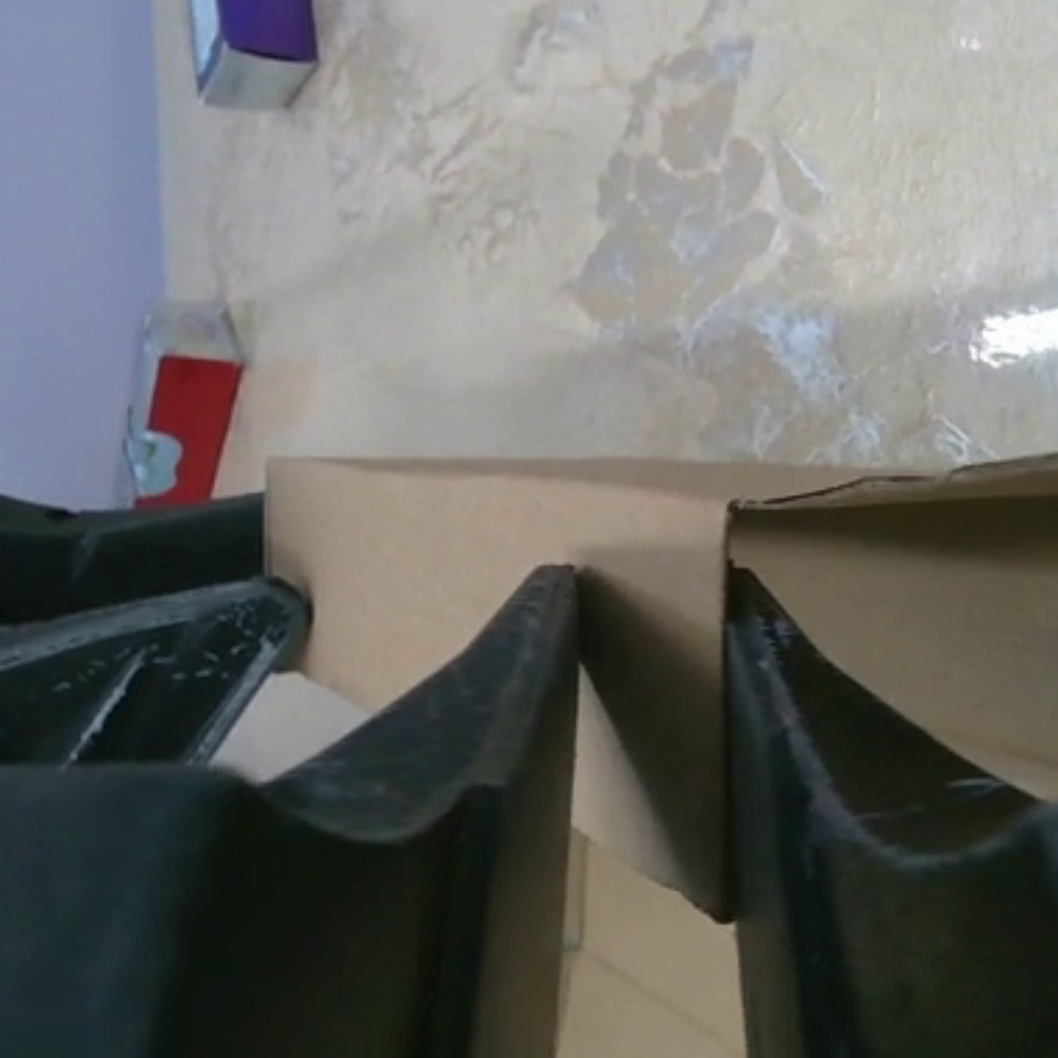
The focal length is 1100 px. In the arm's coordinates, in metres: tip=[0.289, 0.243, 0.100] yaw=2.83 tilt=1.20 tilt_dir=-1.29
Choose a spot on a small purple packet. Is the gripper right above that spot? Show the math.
Small purple packet: at (251, 4)
Where the gripper would land: (1037, 562)
Gap right in the image ~ -0.349 m
Gap up in the image ~ 0.214 m
Image right, in the arm's axes = (cos(yaw), sin(yaw)) = (cos(2.83), sin(2.83)) = (-0.952, 0.307)
Image up, in the arm's axes = (-sin(yaw), cos(yaw)) = (-0.307, -0.952)
Move = gap right * image right + gap up * image up = -0.349 * (-0.952, 0.307) + 0.214 * (-0.307, -0.952) = (0.267, -0.311) m
Goal = tip + move = (0.289, 0.243) + (0.267, -0.311) = (0.556, -0.068) m
Length of the move = sqrt(0.267**2 + (-0.311)**2) = 0.410 m
Lined up (within 0.02 m)? 0.410 >= 0.02, so no
